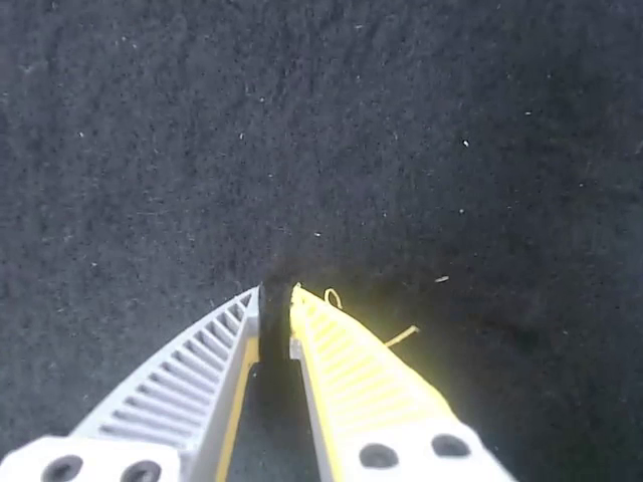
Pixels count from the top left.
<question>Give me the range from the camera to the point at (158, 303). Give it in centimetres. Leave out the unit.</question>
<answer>13.1</answer>
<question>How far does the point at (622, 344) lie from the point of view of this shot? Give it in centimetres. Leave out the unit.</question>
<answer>13.0</answer>
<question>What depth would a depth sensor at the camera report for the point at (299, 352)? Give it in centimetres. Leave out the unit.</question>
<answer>11.3</answer>
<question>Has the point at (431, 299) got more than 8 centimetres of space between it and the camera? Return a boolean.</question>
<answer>true</answer>
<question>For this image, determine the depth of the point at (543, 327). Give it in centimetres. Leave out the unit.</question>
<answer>13.1</answer>
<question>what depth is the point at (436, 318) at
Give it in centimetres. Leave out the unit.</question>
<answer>13.1</answer>
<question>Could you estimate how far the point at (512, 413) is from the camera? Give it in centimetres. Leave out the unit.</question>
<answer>13.0</answer>
